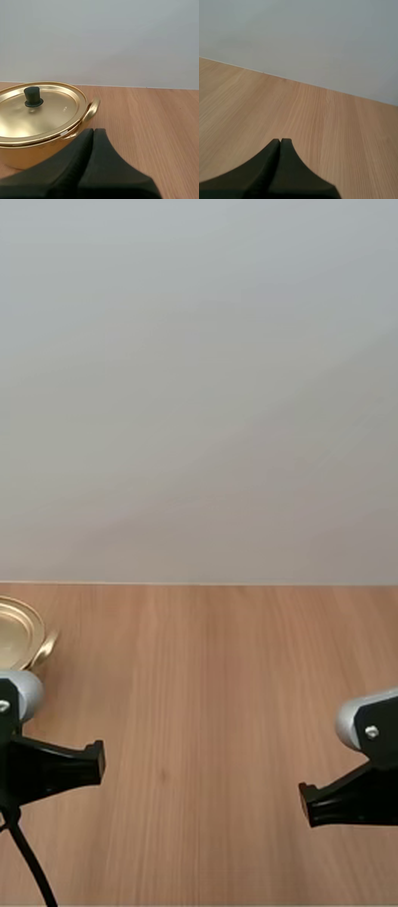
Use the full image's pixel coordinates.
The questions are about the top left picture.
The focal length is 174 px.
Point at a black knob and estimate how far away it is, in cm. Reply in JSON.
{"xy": [32, 97], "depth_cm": 26.0}
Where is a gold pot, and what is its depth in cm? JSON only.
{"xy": [30, 153], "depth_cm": 22.5}
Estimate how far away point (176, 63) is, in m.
0.476
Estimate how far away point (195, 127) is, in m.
0.366
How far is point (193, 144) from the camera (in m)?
0.322
